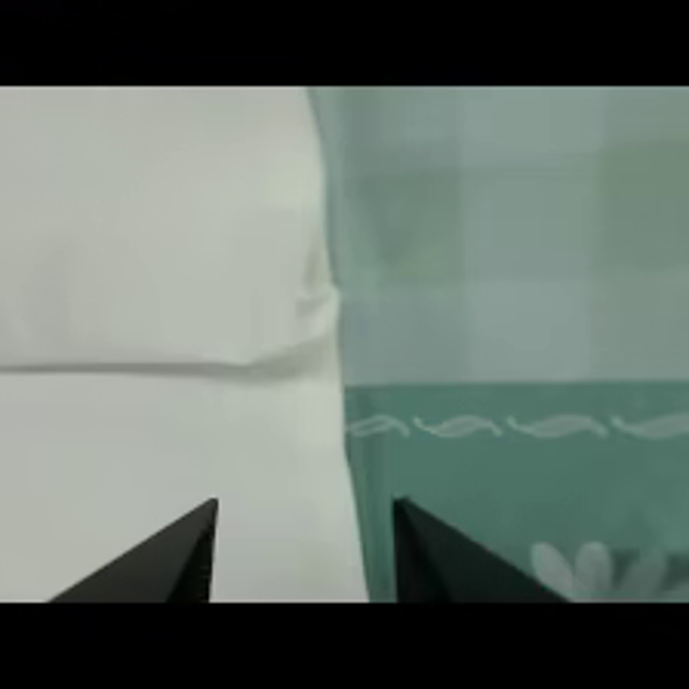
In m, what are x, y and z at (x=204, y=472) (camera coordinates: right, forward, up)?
(-0.045, 0.333, -0.042)

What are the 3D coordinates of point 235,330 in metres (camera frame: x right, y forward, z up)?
(-0.026, 0.285, 0.021)

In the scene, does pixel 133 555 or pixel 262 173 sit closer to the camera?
pixel 133 555

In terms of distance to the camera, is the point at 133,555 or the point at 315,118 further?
the point at 315,118

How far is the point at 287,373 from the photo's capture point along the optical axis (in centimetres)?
28.8

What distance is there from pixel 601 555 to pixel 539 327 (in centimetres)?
10.2

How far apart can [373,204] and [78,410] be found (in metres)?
0.185

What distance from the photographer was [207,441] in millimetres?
322

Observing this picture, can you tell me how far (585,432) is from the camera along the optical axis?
25.3 cm

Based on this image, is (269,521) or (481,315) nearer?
(481,315)

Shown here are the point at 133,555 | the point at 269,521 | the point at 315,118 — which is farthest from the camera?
the point at 269,521

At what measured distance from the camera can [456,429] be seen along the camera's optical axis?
0.273 meters

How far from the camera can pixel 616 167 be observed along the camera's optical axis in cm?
20.3

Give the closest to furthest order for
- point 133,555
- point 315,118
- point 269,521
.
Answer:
point 133,555 < point 315,118 < point 269,521

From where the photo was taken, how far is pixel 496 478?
27.8 cm

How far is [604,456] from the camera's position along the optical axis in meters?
0.255

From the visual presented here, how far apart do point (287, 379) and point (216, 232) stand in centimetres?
6.6

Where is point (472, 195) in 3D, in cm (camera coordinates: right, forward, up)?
(5.4, 22.2, 5.9)

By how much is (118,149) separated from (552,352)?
170 mm

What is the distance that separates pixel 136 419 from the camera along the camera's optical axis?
1.087ft

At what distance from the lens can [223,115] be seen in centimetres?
23.5

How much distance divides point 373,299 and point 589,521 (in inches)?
4.75

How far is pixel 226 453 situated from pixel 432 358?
0.111m
